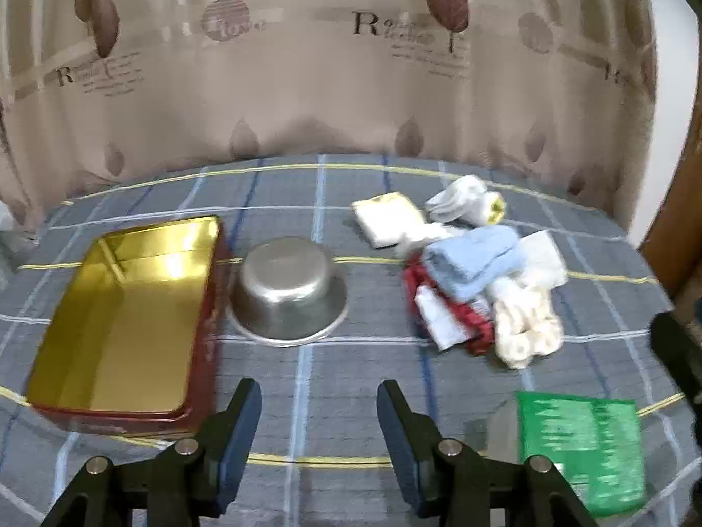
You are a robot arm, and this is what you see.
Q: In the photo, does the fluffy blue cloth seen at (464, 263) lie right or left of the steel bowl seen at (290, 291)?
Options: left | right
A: right
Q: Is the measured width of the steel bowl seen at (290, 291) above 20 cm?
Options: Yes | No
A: No
